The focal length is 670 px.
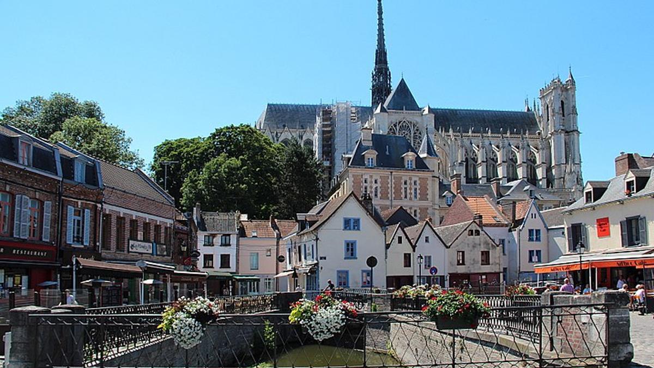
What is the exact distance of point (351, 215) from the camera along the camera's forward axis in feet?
143

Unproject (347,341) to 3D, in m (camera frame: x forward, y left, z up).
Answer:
(25.89, -0.81, -6.05)

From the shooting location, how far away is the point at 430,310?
10570 mm

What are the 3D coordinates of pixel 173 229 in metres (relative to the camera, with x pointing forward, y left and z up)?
(36.91, 8.40, -2.48)

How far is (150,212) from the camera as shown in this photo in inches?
1316

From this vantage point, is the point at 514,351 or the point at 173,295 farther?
the point at 173,295

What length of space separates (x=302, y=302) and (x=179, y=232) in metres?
29.5

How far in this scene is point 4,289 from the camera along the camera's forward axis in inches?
826

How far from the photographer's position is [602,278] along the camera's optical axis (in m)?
34.4

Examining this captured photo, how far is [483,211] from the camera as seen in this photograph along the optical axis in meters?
53.6

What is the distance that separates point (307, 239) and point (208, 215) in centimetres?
1100

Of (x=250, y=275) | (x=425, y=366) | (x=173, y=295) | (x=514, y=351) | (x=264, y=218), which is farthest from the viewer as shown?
(x=264, y=218)

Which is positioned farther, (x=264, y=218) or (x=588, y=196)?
(x=264, y=218)

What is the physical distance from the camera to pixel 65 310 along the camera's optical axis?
37.0 feet

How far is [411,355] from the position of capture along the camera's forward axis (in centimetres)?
2419

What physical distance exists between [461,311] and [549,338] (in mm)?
2831

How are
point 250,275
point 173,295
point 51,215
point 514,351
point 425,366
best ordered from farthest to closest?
point 250,275, point 173,295, point 51,215, point 514,351, point 425,366

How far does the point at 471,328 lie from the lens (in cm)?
1083

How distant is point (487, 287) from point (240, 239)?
2180 centimetres

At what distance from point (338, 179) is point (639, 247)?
4800cm

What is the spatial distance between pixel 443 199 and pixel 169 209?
44493 mm

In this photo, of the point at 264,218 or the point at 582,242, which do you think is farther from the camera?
the point at 264,218

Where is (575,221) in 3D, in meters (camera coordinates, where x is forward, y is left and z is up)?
(37.50, -13.82, -2.09)
